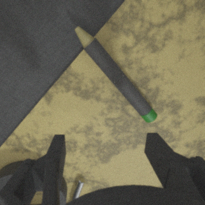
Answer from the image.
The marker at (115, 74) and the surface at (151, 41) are 5.1cm apart.
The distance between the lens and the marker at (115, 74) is 16.5cm.
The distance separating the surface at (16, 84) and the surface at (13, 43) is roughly 4.5cm.
